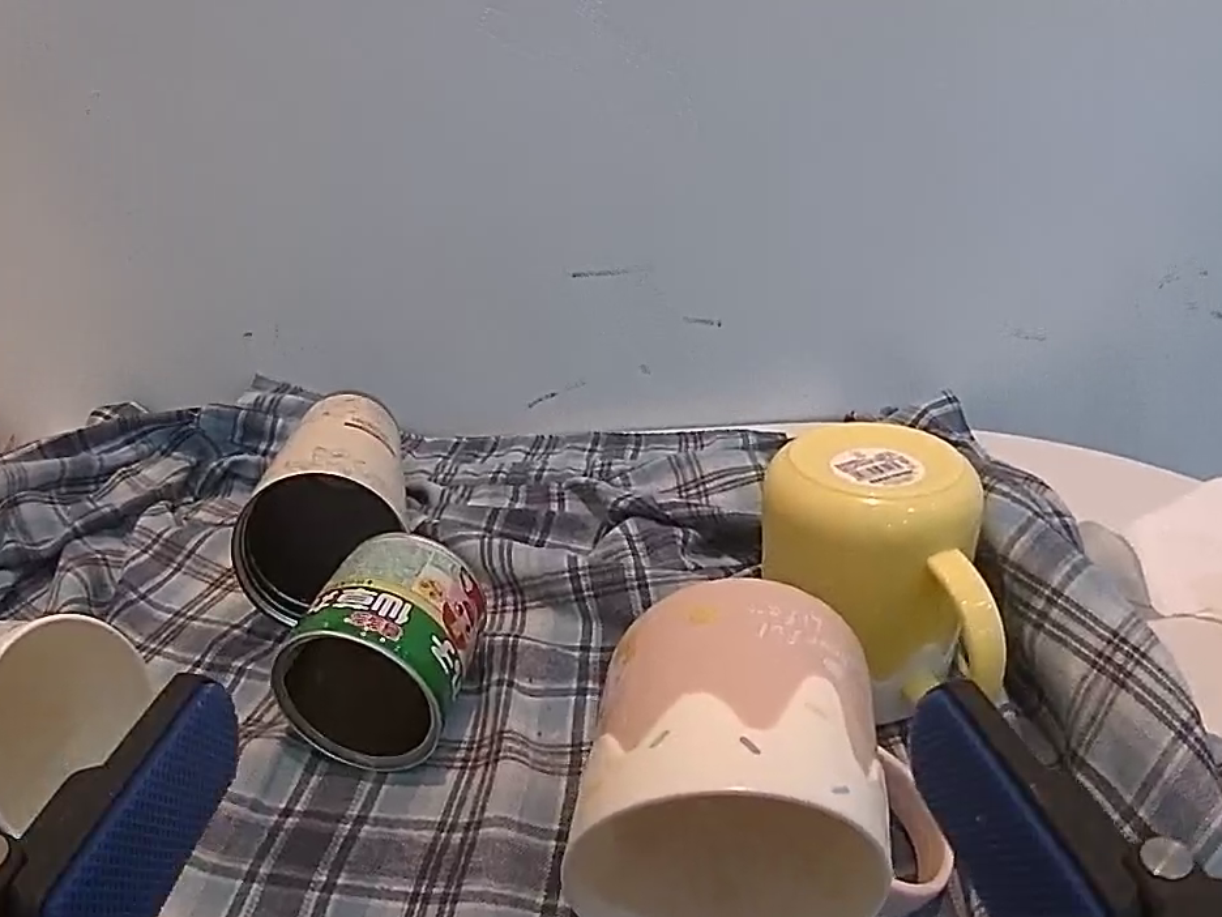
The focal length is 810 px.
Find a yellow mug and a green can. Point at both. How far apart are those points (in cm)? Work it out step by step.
Yellow mug: pixel (871, 506), depth ≈ 25.5 cm
Green can: pixel (377, 653), depth ≈ 25.8 cm
Gap across the image ≈ 17.2 cm
Depth gap = 25.8 − 25.5 = 0.3 cm
Total distance = √(gap across the image² + depth gap²) = √(17.2² + 0.3²) = 17.2 cm
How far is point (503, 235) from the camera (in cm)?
52.3
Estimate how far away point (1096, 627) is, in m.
0.236
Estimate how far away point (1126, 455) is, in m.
0.547
